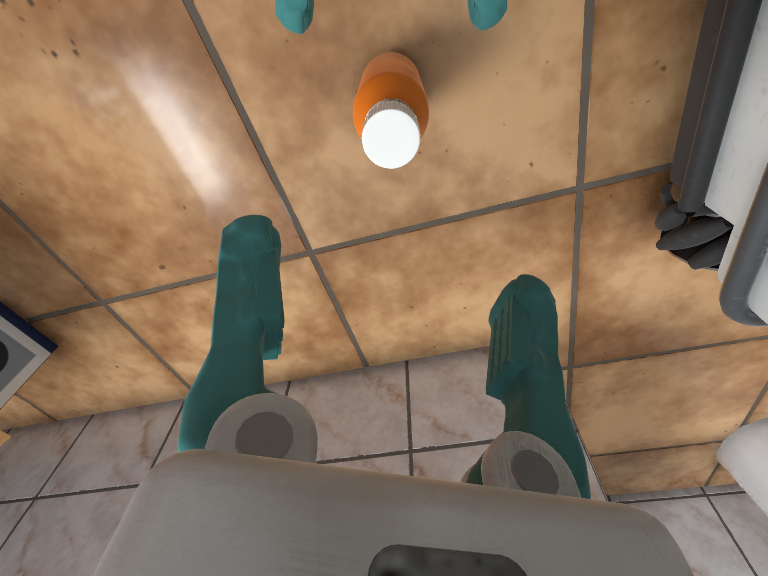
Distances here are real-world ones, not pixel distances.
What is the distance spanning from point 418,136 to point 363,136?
1.31 inches

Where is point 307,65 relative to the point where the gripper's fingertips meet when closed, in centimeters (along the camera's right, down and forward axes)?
(-7.3, -19.9, 21.4)

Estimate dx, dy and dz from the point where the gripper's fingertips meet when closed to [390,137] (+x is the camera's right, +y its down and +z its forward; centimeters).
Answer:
(0.1, -8.6, 9.9)

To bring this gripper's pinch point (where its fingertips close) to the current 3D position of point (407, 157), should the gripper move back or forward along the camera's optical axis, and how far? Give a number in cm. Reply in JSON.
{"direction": "forward", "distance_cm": 10.7}

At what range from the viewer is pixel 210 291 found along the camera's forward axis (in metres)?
0.512

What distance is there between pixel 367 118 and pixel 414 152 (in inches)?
1.37

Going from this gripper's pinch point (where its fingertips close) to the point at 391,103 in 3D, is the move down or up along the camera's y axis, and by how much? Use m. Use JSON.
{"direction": "up", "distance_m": 0.107}

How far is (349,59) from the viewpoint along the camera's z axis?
334mm

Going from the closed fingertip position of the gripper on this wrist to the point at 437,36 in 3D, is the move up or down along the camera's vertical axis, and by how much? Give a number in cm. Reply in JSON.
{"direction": "up", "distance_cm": 21.6}

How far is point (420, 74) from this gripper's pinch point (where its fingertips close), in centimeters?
29.3

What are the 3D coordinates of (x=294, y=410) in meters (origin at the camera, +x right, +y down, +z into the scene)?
(-0.016, 0.022, 0.067)

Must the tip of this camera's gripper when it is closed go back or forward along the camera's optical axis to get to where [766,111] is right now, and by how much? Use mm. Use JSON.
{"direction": "forward", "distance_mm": 121}

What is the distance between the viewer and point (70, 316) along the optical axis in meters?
0.547

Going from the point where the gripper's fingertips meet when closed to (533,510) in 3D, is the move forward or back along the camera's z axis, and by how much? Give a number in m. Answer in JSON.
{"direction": "back", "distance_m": 0.074}

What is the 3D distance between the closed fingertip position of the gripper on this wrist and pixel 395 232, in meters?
0.332

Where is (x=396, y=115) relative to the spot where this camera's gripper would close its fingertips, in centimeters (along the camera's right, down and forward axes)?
(0.4, -9.6, 9.1)

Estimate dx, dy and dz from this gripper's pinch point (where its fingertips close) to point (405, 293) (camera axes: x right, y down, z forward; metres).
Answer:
(0.027, 0.013, 0.386)

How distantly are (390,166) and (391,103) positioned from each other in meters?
0.036

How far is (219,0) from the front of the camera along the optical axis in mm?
308

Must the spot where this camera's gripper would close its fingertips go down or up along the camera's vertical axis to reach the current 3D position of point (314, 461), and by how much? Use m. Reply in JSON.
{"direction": "down", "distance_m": 0.034}
